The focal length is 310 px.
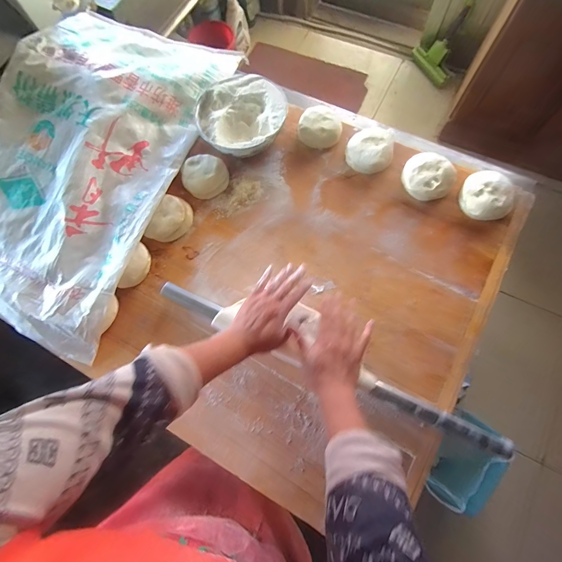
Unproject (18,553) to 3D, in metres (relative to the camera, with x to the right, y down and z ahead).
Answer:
(-0.173, 0.179, 0.202)

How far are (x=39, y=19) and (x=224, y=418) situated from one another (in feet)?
3.750

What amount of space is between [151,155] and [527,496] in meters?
2.056

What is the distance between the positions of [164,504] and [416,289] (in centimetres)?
60.6

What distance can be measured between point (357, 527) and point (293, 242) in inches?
18.66

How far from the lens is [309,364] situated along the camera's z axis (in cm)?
50.1

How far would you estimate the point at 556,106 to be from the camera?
129.0cm

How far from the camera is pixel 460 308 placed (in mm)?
580

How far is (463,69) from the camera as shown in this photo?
1.699m

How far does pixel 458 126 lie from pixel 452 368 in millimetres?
1458

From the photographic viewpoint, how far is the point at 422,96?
1.736m

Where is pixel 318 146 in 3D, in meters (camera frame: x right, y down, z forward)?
(0.086, -0.309, 0.703)

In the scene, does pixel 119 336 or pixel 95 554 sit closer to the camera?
pixel 95 554

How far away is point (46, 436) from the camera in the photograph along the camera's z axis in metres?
0.263

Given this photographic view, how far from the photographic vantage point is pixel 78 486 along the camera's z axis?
274 millimetres

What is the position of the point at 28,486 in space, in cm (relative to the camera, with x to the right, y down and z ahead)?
(-19.0, 15.5, 23.0)

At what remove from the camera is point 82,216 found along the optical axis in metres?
0.645

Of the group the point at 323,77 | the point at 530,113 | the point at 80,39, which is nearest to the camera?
the point at 80,39

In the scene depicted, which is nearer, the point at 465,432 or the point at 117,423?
the point at 117,423

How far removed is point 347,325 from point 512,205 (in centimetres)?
42.0

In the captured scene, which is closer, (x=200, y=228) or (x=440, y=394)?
(x=440, y=394)

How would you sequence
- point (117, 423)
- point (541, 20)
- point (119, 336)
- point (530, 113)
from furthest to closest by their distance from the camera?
point (530, 113) → point (541, 20) → point (119, 336) → point (117, 423)

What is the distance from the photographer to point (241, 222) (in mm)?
669
